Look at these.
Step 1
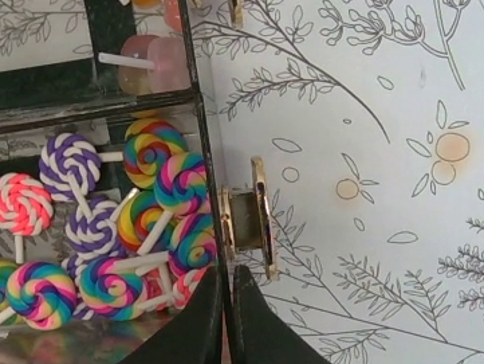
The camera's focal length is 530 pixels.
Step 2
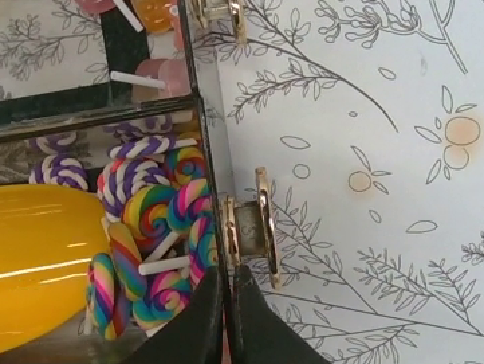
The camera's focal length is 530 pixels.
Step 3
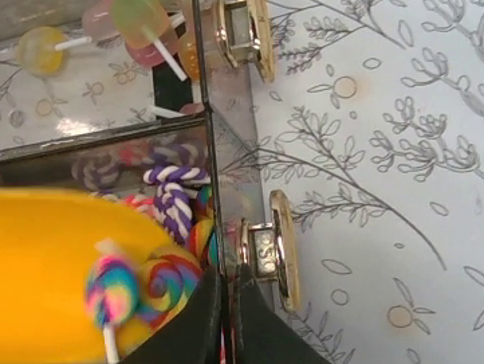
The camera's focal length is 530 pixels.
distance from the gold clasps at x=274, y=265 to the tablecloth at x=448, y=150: 8.7 cm.
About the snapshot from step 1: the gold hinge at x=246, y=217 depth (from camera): 15.8 cm.
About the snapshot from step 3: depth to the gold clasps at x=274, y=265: 15.4 cm.
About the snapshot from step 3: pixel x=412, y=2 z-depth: 21.0 cm.
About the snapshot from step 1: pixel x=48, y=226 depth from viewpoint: 19.8 cm.
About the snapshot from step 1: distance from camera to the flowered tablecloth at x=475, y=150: 20.1 cm.
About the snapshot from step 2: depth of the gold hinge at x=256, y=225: 15.8 cm.
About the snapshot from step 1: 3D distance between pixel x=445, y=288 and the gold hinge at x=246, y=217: 9.9 cm.
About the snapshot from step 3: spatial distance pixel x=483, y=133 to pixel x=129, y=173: 13.4 cm.
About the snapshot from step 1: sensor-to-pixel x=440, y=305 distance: 20.8 cm.
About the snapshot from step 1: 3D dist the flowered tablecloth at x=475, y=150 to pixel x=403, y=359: 8.7 cm.
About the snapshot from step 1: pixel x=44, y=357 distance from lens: 18.8 cm.
